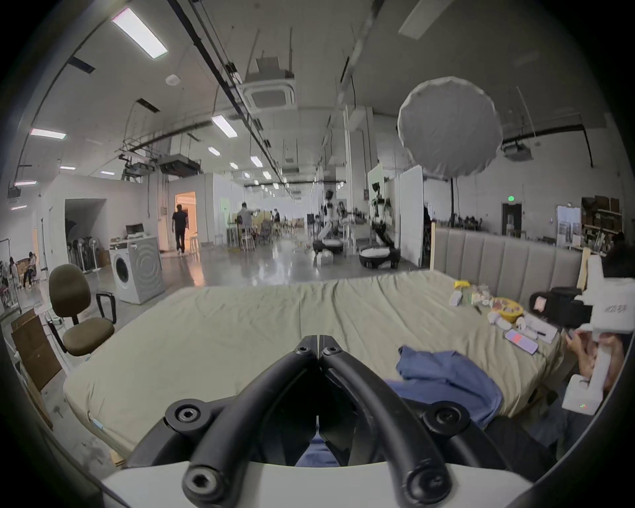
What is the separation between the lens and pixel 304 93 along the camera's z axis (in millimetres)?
4597

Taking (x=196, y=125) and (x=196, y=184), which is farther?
(x=196, y=184)

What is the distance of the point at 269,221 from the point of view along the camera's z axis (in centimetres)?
662.6

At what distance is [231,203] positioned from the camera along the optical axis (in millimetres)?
7202

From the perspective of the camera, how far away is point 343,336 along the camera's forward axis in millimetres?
644

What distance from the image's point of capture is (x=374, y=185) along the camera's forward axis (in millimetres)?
3019

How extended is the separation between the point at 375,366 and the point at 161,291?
2.939 metres

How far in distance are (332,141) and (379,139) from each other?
1.955 m

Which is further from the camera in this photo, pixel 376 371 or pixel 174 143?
pixel 174 143

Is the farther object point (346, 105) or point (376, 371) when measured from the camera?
point (346, 105)

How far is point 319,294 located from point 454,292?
31.53 inches

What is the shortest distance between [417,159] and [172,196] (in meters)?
8.353

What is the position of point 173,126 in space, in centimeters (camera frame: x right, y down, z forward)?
(-543.9, -482.9, 459.4)

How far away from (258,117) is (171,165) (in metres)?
3.731

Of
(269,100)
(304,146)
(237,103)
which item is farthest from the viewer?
(304,146)

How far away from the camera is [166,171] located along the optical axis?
16.343 ft

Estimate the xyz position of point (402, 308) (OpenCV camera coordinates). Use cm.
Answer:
(40.4, 25.5, 81.9)

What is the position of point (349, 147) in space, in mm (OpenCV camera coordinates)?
(1089, -3744, 5805)

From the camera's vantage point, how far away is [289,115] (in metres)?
5.940

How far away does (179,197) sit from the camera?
6119mm

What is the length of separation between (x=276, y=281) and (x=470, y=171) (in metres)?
2.811

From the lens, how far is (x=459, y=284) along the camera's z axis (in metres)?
0.942

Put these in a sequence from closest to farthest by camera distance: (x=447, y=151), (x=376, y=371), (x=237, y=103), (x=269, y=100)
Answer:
(x=376, y=371) → (x=447, y=151) → (x=269, y=100) → (x=237, y=103)
